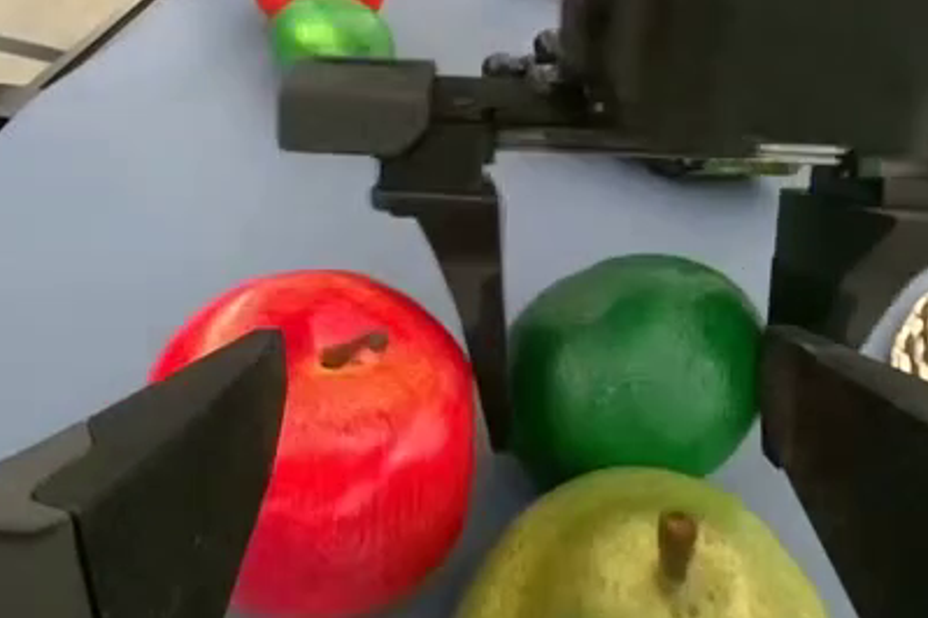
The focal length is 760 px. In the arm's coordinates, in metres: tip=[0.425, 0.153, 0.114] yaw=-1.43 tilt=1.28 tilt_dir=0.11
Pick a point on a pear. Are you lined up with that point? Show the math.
Pear: pixel (638, 558)
Going straight down, the gripper lands at: (466, 577)
Offset right in the image ≈ 0.023 m
Offset up in the image ≈ -0.012 m, ignoring height (the point only appears above the landing spot because of the viewpoint)
Image right, in the arm's axes = (cos(yaw), sin(yaw)) = (cos(-1.43), sin(-1.43)) = (0.140, -0.990)
Image up, in the arm's axes = (-sin(yaw), cos(yaw)) = (0.990, 0.140)
Move = offset right × image right + offset up × image up = 0.023 × (0.140, -0.990) + (-0.012) × (0.990, 0.140) = (-0.009, -0.024) m
Goal = tip + move = (0.425, 0.153) + (-0.009, -0.024) = (0.416, 0.129) m
Distance to move = √((-0.009)² + (-0.024)²) = 0.026 m
Lined up (within 0.02 m)? 0.026 ≥ 0.02, so no
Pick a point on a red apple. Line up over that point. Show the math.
Red apple: pixel (359, 526)
Going straight down, the gripper lands at: (466, 577)
Offset right in the image ≈ -0.022 m
Offset up in the image ≈ 0.008 m
Image right, in the arm's axes = (cos(yaw), sin(yaw)) = (cos(-1.43), sin(-1.43)) = (0.140, -0.990)
Image up, in the arm's axes = (-sin(yaw), cos(yaw)) = (0.990, 0.140)
Move = offset right × image right + offset up × image up = -0.022 × (0.140, -0.990) + 0.008 × (0.990, 0.140) = (0.005, 0.023) m
Goal = tip + move = (0.425, 0.153) + (0.005, 0.023) = (0.430, 0.176) m
Distance to move = √(0.005² + 0.023²) = 0.024 m
Lined up before moving (within 0.02 m)? 0.024 ≥ 0.02, so no
